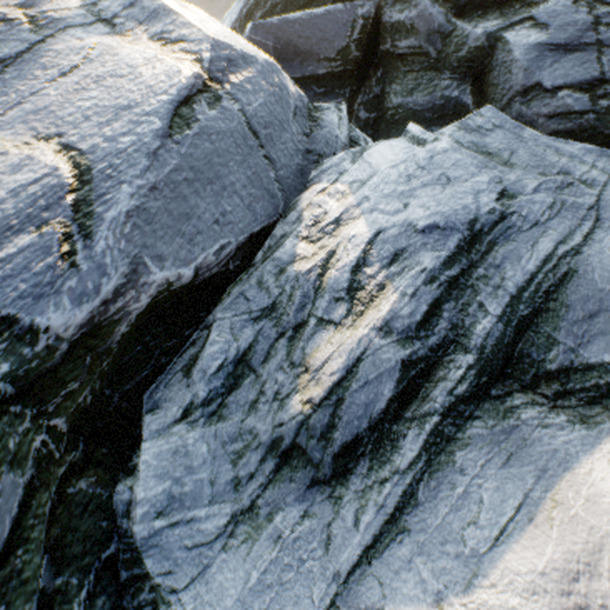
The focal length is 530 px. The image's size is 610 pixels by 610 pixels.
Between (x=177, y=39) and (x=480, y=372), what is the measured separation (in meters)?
5.75

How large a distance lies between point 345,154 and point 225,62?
6.54 ft

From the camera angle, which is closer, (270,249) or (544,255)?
(544,255)

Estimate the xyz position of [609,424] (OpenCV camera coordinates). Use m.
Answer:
(2.42, 0.92, 4.24)

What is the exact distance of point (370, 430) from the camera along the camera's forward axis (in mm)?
4663

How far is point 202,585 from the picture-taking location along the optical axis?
15.2 ft

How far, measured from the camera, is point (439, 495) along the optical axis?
428 centimetres

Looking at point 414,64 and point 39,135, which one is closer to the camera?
point 39,135

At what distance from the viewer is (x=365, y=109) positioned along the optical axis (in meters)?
11.0

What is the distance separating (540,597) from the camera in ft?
11.6

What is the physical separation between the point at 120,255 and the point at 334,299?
6.70 feet

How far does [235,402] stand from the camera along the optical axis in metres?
5.45

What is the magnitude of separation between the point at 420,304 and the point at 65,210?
345 centimetres

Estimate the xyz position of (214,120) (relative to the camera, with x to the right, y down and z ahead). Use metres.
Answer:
(-1.06, -2.21, 6.16)

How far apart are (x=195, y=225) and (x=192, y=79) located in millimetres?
2043

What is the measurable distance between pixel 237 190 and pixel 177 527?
3402 millimetres

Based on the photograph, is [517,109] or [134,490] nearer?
[134,490]

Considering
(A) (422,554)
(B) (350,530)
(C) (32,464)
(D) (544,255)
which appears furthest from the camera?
(D) (544,255)

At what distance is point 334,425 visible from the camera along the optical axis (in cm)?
478

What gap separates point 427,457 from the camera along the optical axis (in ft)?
14.6

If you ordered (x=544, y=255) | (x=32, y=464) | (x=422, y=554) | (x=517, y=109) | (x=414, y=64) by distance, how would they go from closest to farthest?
(x=422, y=554), (x=32, y=464), (x=544, y=255), (x=517, y=109), (x=414, y=64)

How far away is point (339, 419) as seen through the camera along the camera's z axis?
478cm

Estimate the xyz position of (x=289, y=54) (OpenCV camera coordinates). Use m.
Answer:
(-0.32, -5.30, 10.59)
